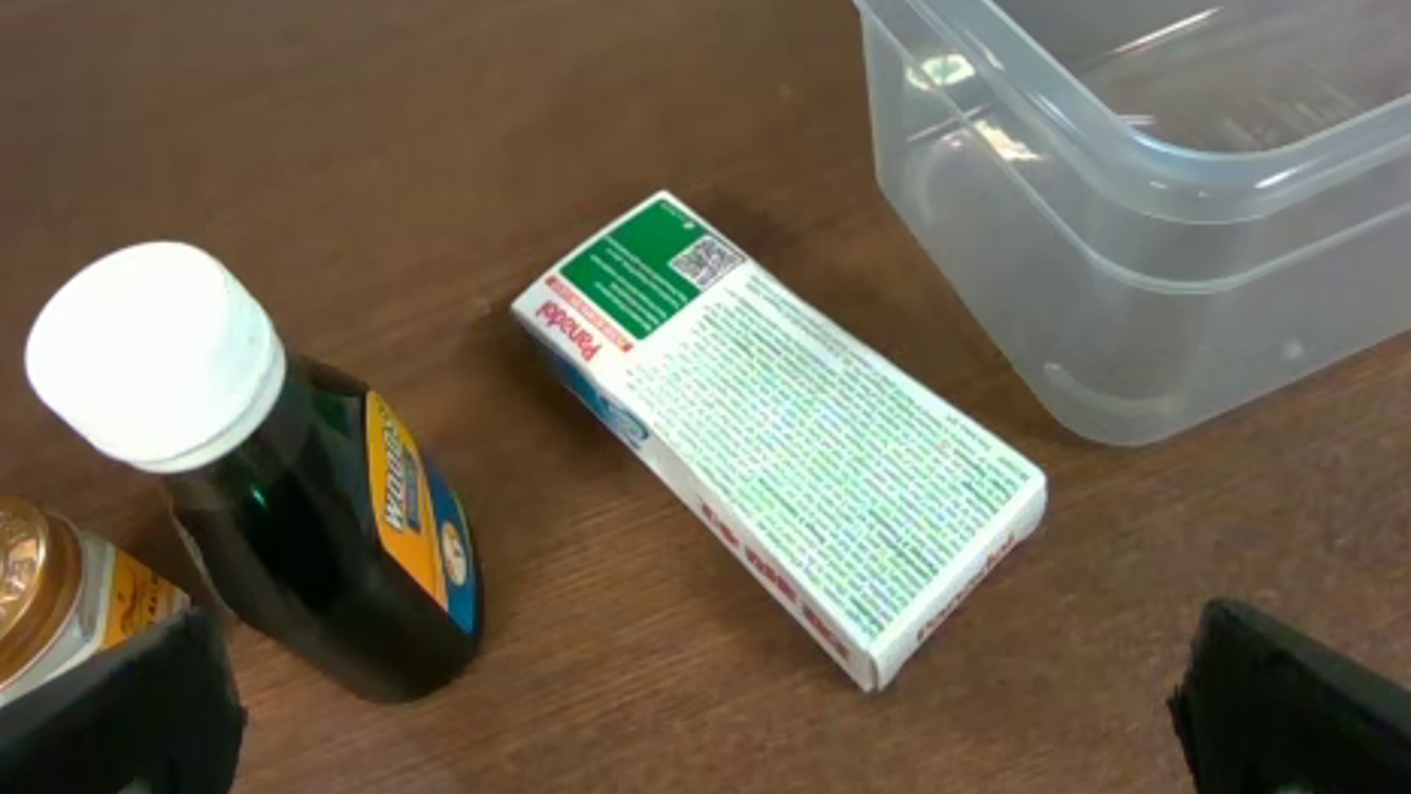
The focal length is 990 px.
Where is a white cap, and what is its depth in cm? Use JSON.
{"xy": [152, 337], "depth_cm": 13.8}
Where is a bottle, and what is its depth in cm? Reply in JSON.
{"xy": [322, 519], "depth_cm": 16.4}
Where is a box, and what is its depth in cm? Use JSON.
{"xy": [852, 486], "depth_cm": 19.9}
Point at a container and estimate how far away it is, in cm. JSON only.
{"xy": [1276, 56], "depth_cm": 29.0}
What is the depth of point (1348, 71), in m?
0.283
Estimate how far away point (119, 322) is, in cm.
13.9
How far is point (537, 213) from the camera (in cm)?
29.7
